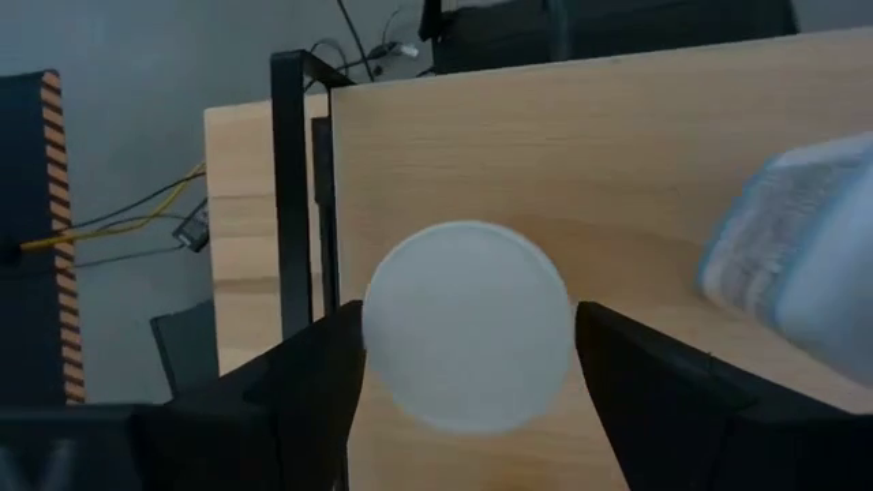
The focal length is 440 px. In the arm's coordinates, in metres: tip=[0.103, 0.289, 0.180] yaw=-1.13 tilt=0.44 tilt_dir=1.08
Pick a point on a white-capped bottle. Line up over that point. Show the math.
White-capped bottle: at (465, 328)
Going straight down, the gripper lands at: (480, 326)
Error right in the picture ≈ 0.000 m
Error up in the picture ≈ 0.003 m
Picture right, in the arm's axes = (cos(yaw), sin(yaw)) = (cos(-1.13), sin(-1.13)) = (0.427, -0.904)
Picture up, in the arm's axes = (-sin(yaw), cos(yaw)) = (0.904, 0.427)
Move = error right × picture right + error up × picture up = 0.000 × (0.427, -0.904) + 0.003 × (0.904, 0.427) = (0.003, 0.001) m
New position = tip + move = (0.103, 0.289) + (0.003, 0.001) = (0.106, 0.290) m
Length of the move = √(0.003² + 0.001²) = 0.003 m
Lined up before moving (within 0.02 m)? 0.003 < 0.02, so yes
